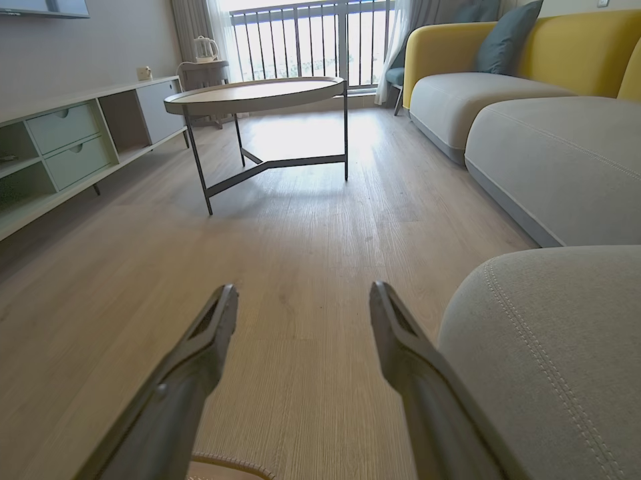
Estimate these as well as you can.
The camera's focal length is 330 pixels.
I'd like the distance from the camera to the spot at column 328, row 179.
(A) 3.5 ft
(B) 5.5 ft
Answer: B
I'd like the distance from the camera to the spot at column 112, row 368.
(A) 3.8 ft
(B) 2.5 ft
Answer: B
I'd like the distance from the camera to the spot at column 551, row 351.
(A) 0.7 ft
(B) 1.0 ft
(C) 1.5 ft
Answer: B
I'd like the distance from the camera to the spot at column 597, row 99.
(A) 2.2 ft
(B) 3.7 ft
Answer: B
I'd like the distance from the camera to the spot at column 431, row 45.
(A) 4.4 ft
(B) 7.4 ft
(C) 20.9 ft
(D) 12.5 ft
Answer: B
